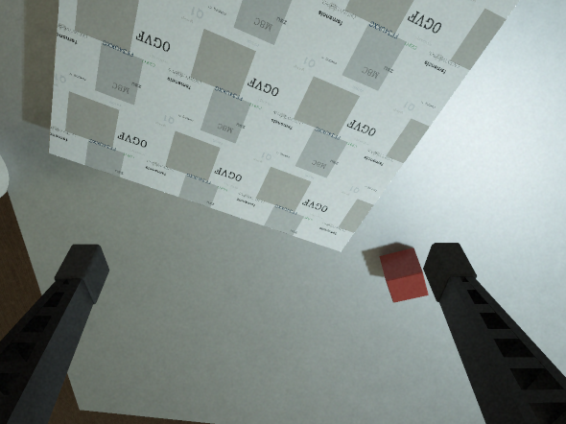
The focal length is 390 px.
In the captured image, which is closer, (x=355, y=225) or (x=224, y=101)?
(x=224, y=101)

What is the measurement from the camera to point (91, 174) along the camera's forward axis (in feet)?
1.139

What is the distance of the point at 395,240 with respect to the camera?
15.28 inches

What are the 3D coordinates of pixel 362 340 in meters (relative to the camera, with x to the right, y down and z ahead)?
(0.098, 0.158, 0.488)

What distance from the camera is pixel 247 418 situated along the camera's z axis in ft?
2.032

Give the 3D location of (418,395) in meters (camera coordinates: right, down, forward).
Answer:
(0.193, 0.261, 0.565)

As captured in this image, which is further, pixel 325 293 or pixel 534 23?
pixel 325 293

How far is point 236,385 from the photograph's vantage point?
22.02 inches

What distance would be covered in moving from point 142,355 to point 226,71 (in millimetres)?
414

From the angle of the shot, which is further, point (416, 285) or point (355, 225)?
point (416, 285)

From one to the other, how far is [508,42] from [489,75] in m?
0.023

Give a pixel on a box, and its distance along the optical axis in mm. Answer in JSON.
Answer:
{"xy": [265, 85], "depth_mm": 264}

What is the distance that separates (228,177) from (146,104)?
3.19 inches

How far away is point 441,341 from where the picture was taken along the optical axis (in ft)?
1.597

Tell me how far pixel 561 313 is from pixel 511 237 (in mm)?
145

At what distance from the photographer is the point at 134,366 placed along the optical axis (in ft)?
1.761

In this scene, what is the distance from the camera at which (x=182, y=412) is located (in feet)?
2.012

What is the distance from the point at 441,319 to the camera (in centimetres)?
46.1

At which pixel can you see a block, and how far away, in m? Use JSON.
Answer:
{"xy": [404, 275], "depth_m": 0.370}
